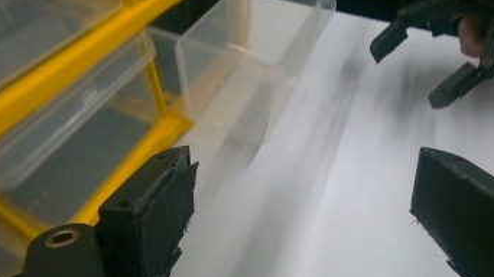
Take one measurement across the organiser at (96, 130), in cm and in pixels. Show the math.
Physical span ≈ 11.0 cm
Edges: (6, 200), (149, 92)
Apparent span = √((149 − 6)² + (200 − 92)²) = 179 px
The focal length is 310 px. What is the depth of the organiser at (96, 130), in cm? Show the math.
Depth = focal length × physical span ÷ apparent span = 310 × 11.0 ÷ 179 = 19.1 cm
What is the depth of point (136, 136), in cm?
23.4
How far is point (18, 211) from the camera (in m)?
0.16
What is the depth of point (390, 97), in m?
0.33
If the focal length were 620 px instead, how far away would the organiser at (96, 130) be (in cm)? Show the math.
Depth = focal length × physical span ÷ apparent span = 620 × 11.0 ÷ 179 = 38.1 cm
